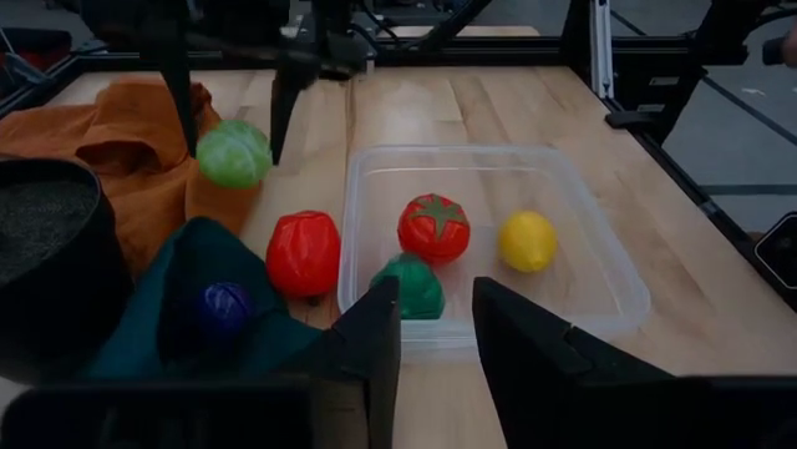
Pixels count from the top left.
Which way should the camera turn, right or left, for the lemon to still be visible after whatever is at the centre of the current view has left the frame?
right

In a left-right mirrored copy of this photo, which side shows the lemon, right or left?
left

So that the arms' paths don't cross, which object should the right-hand arm in the image handle, the red pepper near (303, 253) or the tomato near (433, 227)?
the tomato

If this photo were flipped top to bottom, would the tomato near (433, 227) appear to the left or right of the red pepper near (303, 253)?
right

